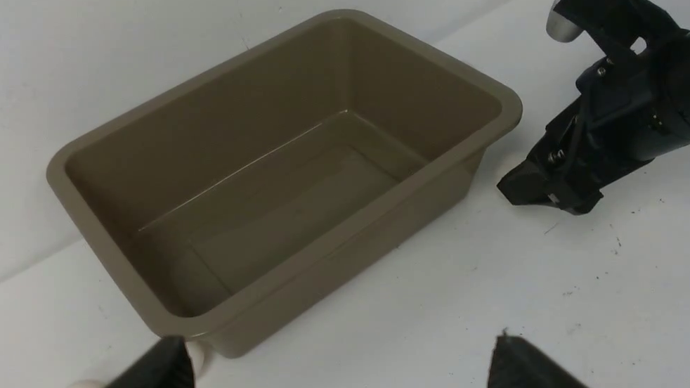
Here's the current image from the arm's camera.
In the actual world, the spot at x=602, y=80 is how far from the spot at x=22, y=121? Roughly is fine.
407mm

Of the spot at x=166, y=138 and the spot at x=602, y=80, which one is farther from the camera?
the spot at x=166, y=138

how much farther is the spot at x=276, y=57 compared to the spot at x=22, y=121
Roughly is fine.
81mm

The spot at x=513, y=273 — depth? Roughly is fine.
488mm

